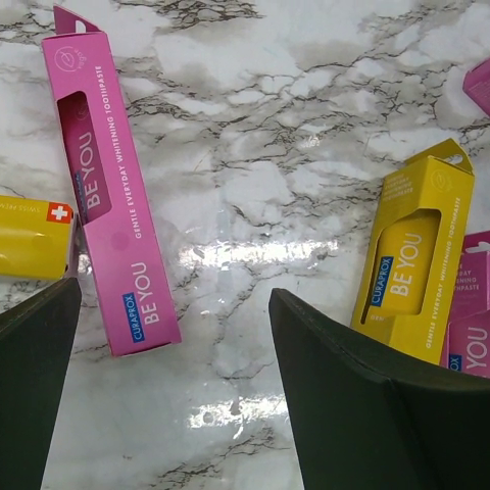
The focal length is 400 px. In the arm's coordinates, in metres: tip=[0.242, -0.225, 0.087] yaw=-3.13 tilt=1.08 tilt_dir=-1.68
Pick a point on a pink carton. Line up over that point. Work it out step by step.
Pink carton: pixel (136, 301)
Where the gripper would land: (156, 305)
Error right in the picture: about -0.009 m
Error up in the picture: about 0.001 m
Picture right, in the arm's axes = (cos(yaw), sin(yaw)) = (cos(-3.13), sin(-3.13)) = (-1.000, -0.012)
Picture up, in the arm's axes = (-sin(yaw), cos(yaw)) = (0.012, -1.000)
Move = error right * picture right + error up * picture up = -0.009 * (-1.000, -0.012) + 0.001 * (0.012, -1.000) = (0.009, -0.001) m
Target = tip + move = (0.242, -0.225) + (0.009, -0.001) = (0.251, -0.226) m
Length of the move = sqrt(0.009^2 + (-0.001)^2) = 0.009 m
Lined up already (within 0.02 m)? 0.009 < 0.02, so yes
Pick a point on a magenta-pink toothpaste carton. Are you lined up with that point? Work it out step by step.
Magenta-pink toothpaste carton: pixel (487, 82)
Where the gripper would land: (156, 305)
Error right in the picture: about 0.230 m
Error up in the picture: about 0.154 m
Picture right, in the arm's axes = (cos(yaw), sin(yaw)) = (cos(-3.13), sin(-3.13)) = (-1.000, -0.012)
Picture up, in the arm's axes = (-sin(yaw), cos(yaw)) = (0.012, -1.000)
Move = error right * picture right + error up * picture up = 0.230 * (-1.000, -0.012) + 0.154 * (0.012, -1.000) = (-0.228, -0.157) m
Target = tip + move = (0.242, -0.225) + (-0.228, -0.157) = (0.014, -0.382) m
Length of the move = sqrt((-0.228)^2 + (-0.157)^2) = 0.277 m
Lined up (within 0.02 m)? 0.277 >= 0.02, so no
